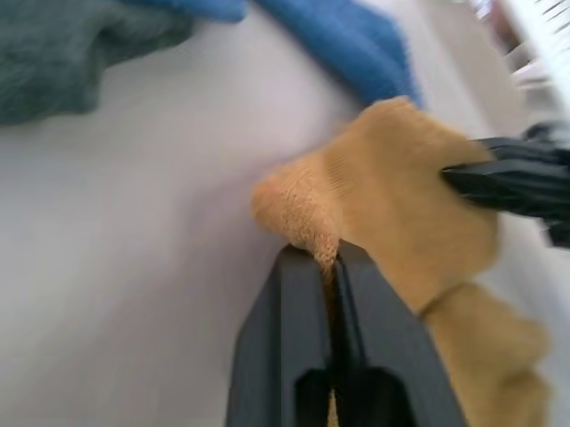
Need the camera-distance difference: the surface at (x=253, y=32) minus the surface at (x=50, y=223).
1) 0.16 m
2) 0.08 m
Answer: 2) 0.08 m
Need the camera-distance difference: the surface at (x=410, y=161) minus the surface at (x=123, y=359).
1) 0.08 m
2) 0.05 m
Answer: 1) 0.08 m
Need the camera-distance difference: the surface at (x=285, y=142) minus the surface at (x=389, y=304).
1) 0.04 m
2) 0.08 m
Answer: 2) 0.08 m
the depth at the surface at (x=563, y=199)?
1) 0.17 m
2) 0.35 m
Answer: 1) 0.17 m
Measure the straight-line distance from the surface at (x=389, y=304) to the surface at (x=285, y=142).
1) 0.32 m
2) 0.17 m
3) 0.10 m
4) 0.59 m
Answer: 3) 0.10 m
